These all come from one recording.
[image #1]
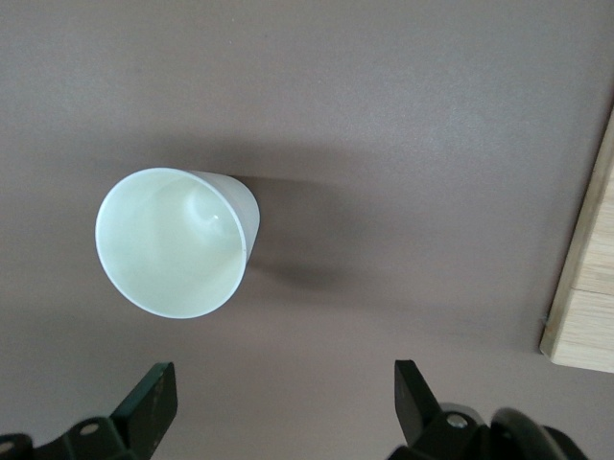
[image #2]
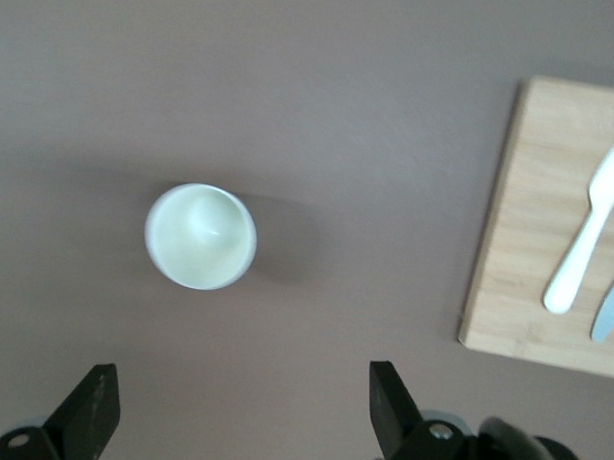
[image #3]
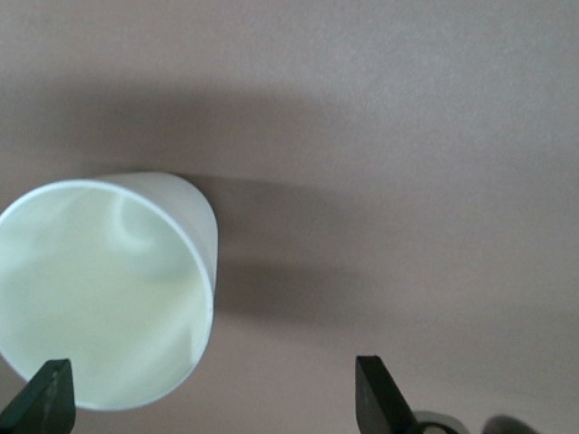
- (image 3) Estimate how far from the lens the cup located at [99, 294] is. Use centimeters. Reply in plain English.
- It's 19.8 cm away.
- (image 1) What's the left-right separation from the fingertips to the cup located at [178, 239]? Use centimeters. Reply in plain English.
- My estimate is 7.3 cm to the left.
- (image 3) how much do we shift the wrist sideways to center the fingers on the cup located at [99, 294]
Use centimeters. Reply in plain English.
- Close to 4.9 cm to the left.
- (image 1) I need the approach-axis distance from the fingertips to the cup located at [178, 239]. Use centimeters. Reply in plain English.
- Roughly 8.1 cm.
